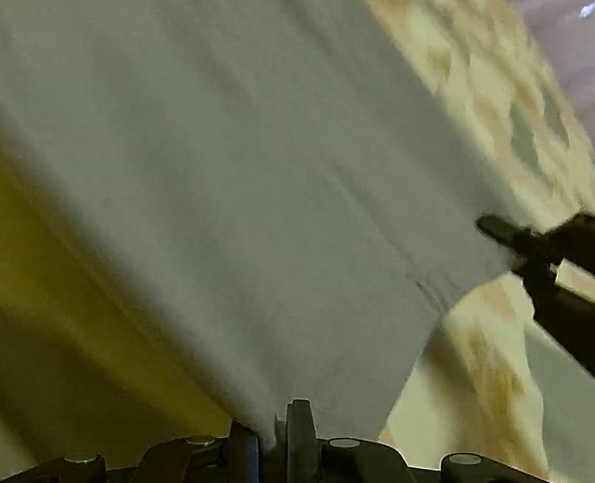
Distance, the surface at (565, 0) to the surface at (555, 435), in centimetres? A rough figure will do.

I'd say 155 centimetres.

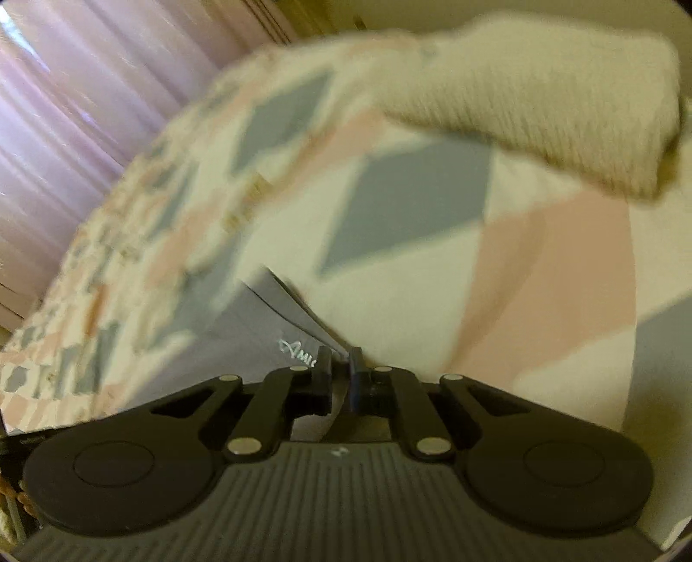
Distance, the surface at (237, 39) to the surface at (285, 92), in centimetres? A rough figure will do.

I'd say 147 centimetres.

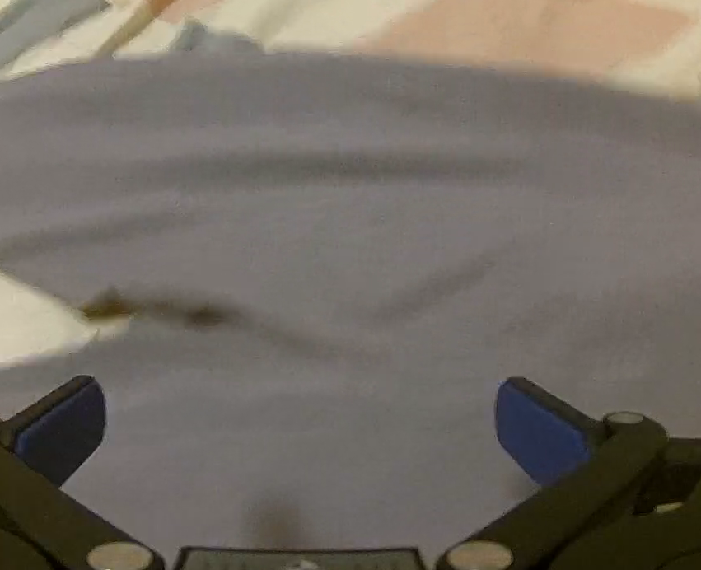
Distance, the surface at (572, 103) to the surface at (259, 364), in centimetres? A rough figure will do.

I'd say 22 centimetres.

